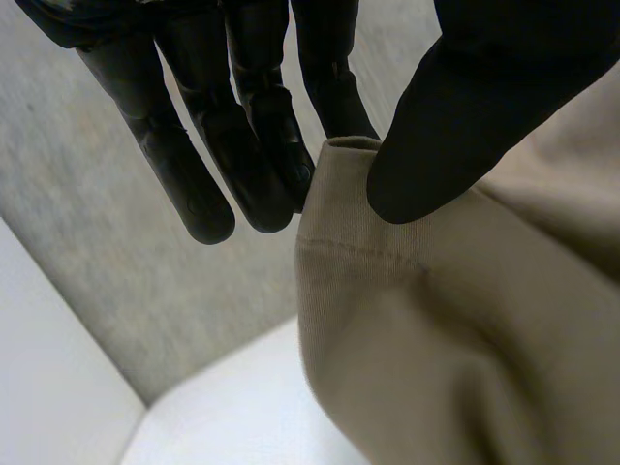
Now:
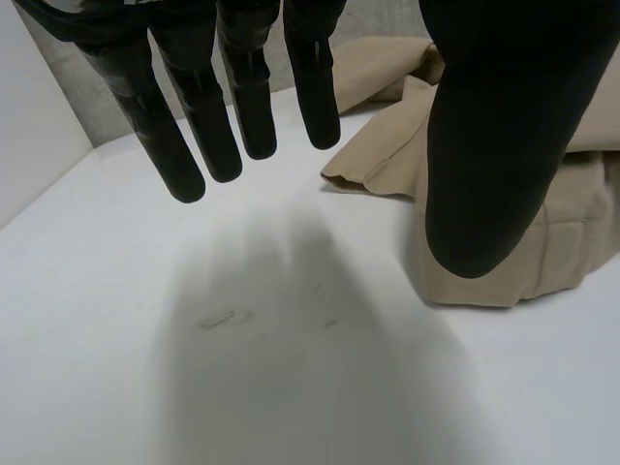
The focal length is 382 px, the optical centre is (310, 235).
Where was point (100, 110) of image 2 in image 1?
[149, 367]
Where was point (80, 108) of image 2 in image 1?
[130, 371]
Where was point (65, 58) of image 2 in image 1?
[111, 328]
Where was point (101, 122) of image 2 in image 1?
[151, 378]
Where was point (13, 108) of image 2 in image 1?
[57, 422]
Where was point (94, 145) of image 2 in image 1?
[148, 405]
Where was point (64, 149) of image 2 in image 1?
[114, 435]
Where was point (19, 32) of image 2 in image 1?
[68, 323]
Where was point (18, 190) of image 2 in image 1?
out of view
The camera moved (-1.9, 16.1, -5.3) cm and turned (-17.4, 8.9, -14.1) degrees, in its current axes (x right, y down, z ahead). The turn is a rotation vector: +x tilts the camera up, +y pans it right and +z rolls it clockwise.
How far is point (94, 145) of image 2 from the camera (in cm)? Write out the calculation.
Match in image 1: (148, 405)
Lens distortion: small
Without the rotation = (148, 405) rotated by (17.4, -8.9, 14.1) degrees = (63, 237)
Disparity in y = 237 - 145 = 92 px
Pixels from centre = 237 - 235 = 2 px
Depth = (focal length · move down - pixels from centre · move ahead) / disparity = (382 · 16.1 - 2 · (-5.3)) / 92 = (6150.2 - (-10.6)) / 92 = 6160.8 / 92 = 67.0 cm
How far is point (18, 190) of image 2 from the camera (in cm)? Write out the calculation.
Match in image 1: out of view, so can't triangulate
Estimated depth ≈ 44.3 cm
